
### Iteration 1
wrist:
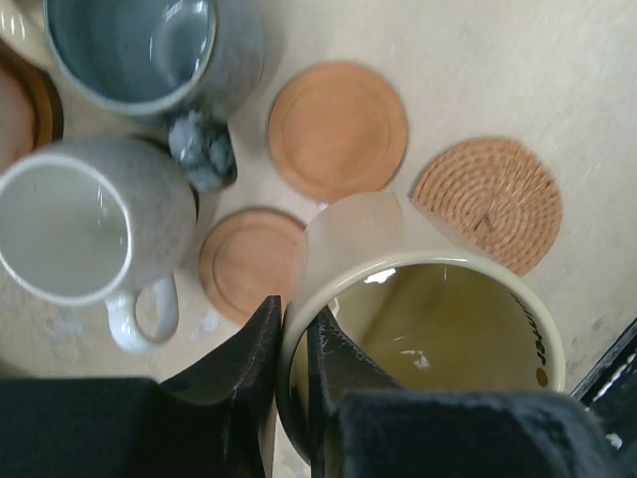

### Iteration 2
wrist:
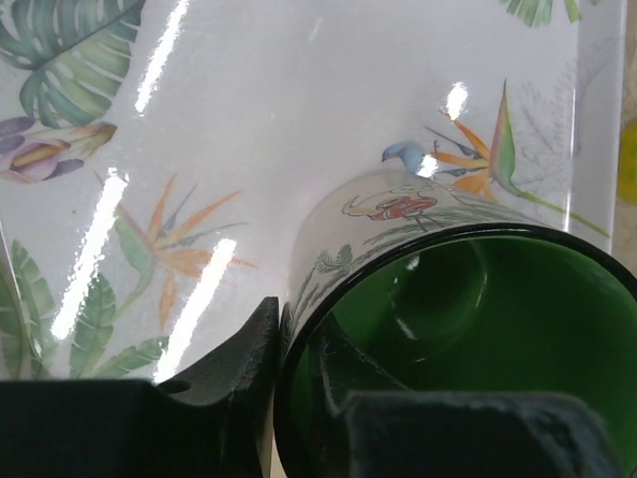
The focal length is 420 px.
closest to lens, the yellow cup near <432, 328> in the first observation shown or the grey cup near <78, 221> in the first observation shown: yellow cup
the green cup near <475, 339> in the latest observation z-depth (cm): 18.0
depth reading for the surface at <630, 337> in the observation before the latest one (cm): 28.8
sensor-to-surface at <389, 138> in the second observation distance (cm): 19.9
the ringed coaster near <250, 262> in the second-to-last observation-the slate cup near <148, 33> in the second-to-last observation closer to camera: slate cup
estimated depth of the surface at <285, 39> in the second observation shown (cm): 18.5
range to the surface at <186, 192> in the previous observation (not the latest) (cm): 25.3
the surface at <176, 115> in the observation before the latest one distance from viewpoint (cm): 19.8
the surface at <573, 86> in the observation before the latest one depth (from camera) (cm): 25.4
